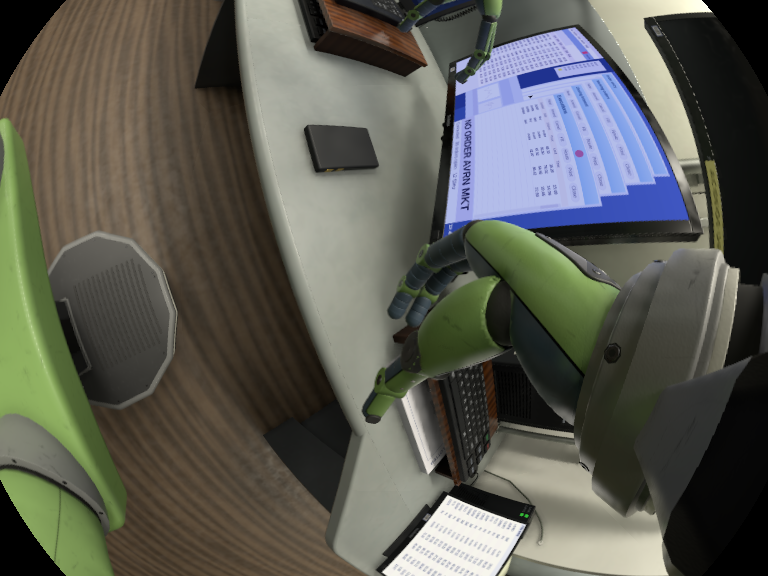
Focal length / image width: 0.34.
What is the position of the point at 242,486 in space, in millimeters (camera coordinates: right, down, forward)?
(-765, 1073, 957)

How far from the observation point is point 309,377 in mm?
1328

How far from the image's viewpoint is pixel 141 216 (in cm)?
75.7

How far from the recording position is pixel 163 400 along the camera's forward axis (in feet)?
2.570

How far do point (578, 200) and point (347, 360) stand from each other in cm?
37.0

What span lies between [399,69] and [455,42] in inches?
14.83

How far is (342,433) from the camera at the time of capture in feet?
3.639

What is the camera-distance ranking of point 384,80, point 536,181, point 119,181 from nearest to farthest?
point 536,181 < point 384,80 < point 119,181

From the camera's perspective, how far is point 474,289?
83 millimetres

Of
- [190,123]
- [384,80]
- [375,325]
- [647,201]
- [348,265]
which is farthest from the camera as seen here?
[190,123]

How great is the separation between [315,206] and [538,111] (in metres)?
0.365

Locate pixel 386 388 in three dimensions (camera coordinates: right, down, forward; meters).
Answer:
(0.001, 0.059, 0.144)

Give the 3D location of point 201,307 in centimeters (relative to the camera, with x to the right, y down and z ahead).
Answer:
(-82.5, 8.8, 96.6)

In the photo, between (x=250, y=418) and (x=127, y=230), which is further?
(x=250, y=418)

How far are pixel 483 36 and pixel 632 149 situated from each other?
22.5cm

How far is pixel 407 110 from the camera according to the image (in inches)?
20.00

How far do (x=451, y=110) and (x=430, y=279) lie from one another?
15.54 inches

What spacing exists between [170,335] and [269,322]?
0.549 meters

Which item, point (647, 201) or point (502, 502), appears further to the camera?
point (502, 502)

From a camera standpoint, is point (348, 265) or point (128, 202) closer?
point (348, 265)

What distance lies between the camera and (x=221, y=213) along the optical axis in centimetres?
103.8

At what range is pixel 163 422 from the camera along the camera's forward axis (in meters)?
0.760

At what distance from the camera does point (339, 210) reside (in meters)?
0.373
